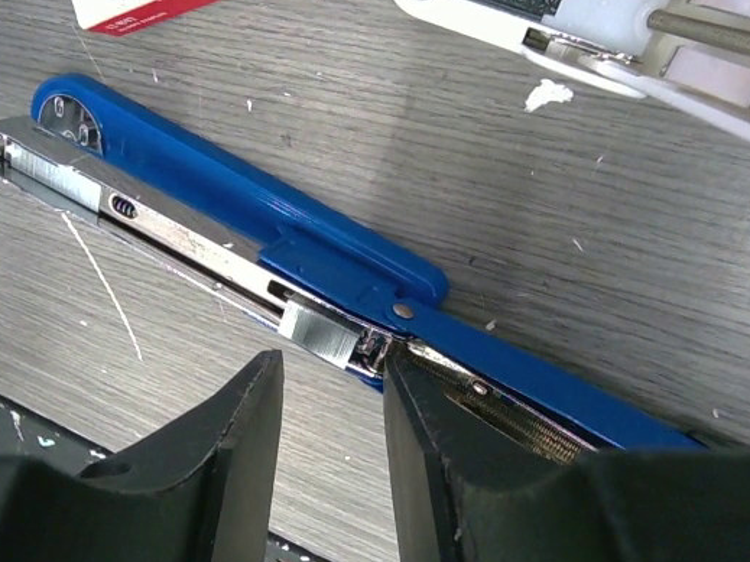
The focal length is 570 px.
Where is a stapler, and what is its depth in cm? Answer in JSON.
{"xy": [311, 273], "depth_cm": 15.2}
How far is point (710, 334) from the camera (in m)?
0.139
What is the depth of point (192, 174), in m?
0.175
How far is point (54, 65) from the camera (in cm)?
19.1
